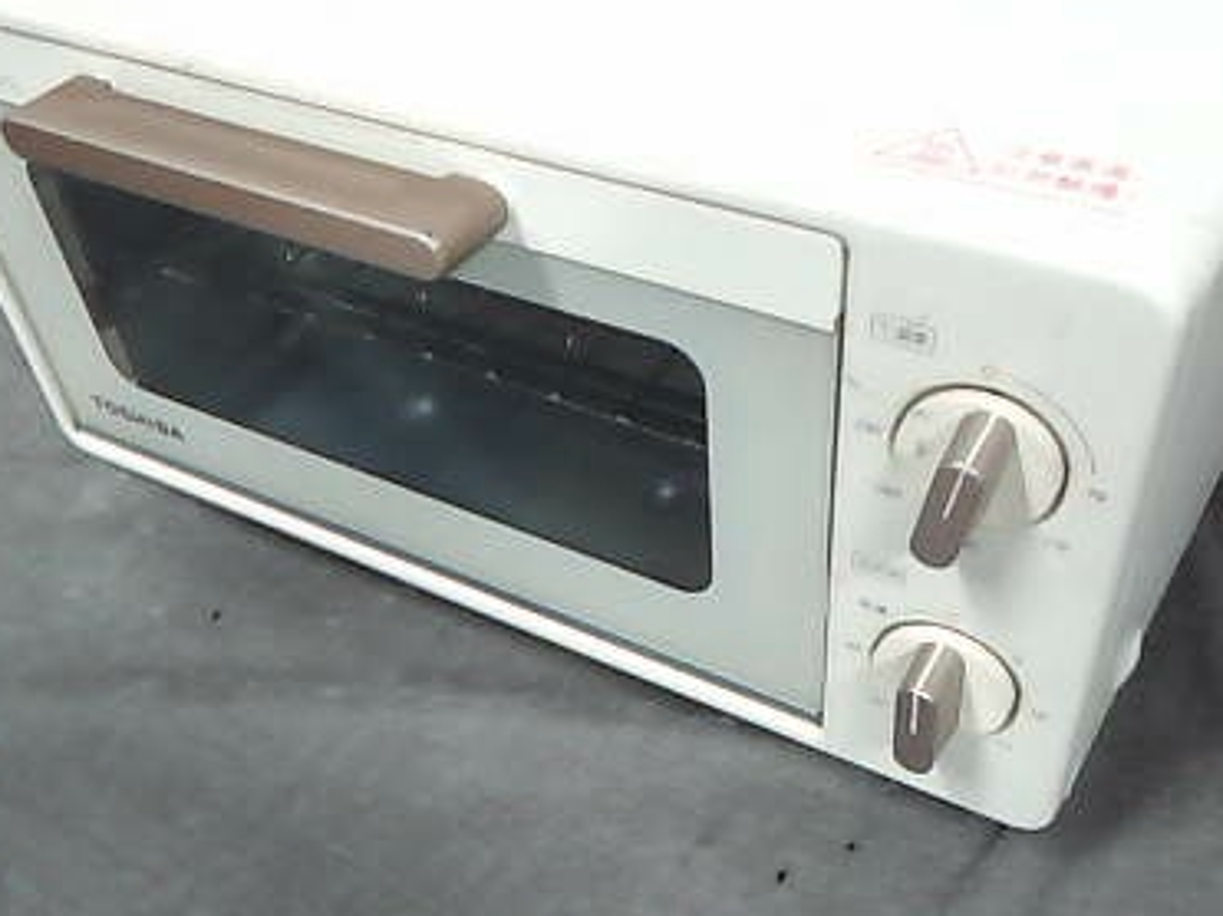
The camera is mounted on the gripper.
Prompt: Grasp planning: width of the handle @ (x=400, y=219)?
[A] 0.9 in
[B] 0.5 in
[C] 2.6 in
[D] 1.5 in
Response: A

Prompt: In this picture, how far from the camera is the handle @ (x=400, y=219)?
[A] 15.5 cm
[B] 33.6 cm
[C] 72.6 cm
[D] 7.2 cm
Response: B

